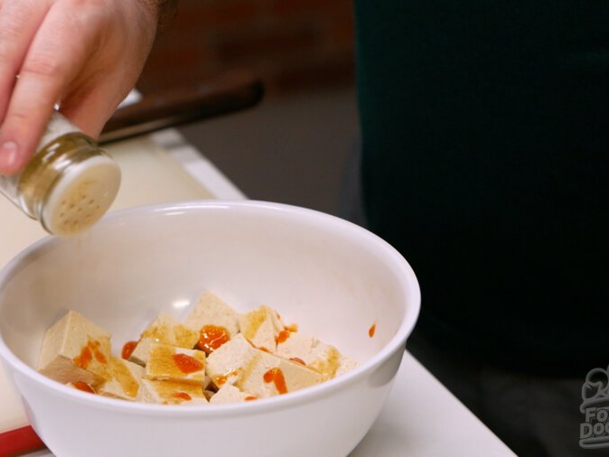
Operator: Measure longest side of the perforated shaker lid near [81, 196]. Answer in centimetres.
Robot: The overall length of the perforated shaker lid near [81, 196] works out to 4.4 centimetres.
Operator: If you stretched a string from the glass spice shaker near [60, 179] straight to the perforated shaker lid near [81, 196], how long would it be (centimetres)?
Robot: As the crow flies, the glass spice shaker near [60, 179] to the perforated shaker lid near [81, 196] is 1.7 centimetres.
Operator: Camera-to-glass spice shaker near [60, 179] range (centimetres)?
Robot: Relative to the camera, the glass spice shaker near [60, 179] sits at a depth of 59.5 centimetres.
